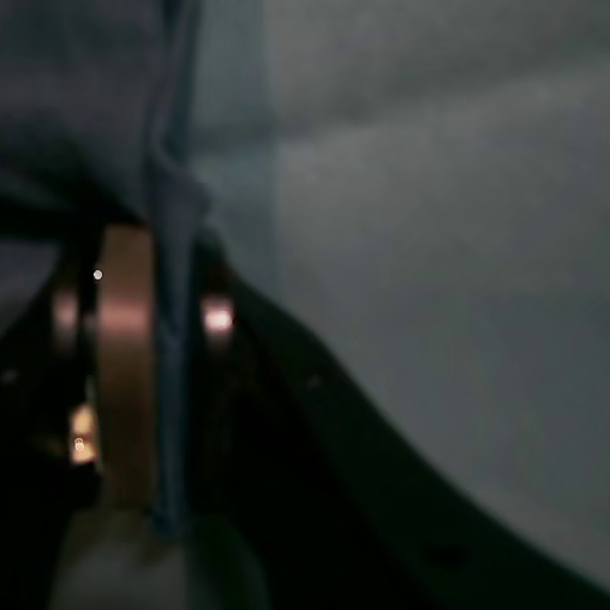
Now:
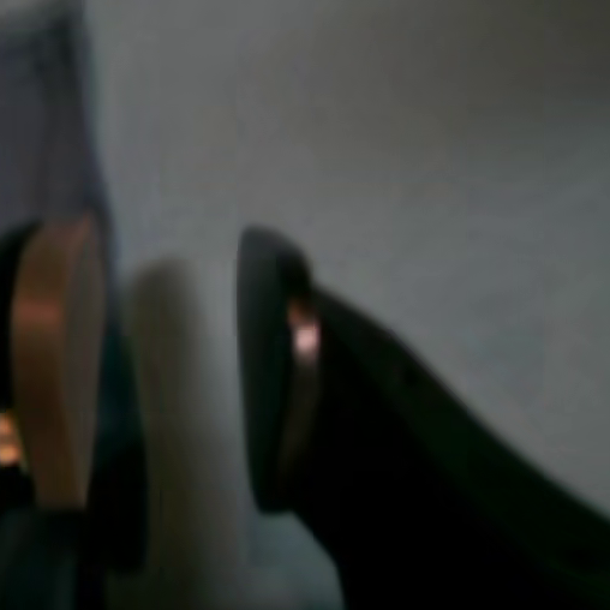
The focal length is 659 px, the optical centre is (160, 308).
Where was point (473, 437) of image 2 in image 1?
on the gripper
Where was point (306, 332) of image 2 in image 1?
moved
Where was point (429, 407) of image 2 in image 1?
on the gripper
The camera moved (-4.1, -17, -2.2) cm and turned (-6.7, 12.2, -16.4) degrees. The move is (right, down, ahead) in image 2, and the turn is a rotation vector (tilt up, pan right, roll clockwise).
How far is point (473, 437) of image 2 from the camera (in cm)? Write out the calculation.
In image 1: it moves with the camera, so can't triangulate
Estimated depth ~ 6.7 cm
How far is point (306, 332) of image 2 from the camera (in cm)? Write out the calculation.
In image 1: it moved, so can't triangulate
Estimated depth ~ 8.6 cm
